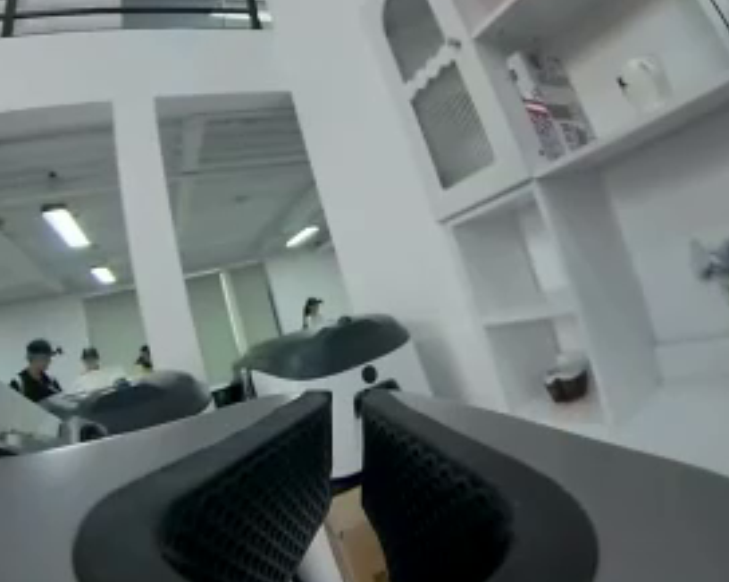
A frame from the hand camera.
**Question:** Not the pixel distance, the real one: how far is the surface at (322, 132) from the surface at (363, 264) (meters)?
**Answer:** approx. 0.71m

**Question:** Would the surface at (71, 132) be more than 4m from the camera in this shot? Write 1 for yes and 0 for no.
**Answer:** 0

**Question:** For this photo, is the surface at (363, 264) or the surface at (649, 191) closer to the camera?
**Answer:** the surface at (649, 191)

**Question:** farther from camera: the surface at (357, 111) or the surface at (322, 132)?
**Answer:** the surface at (322, 132)

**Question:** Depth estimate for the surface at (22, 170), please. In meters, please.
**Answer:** approx. 2.46m

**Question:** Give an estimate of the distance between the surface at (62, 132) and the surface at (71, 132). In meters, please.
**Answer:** approx. 0.05m

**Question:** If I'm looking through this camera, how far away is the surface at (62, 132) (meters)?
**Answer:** approx. 2.16m

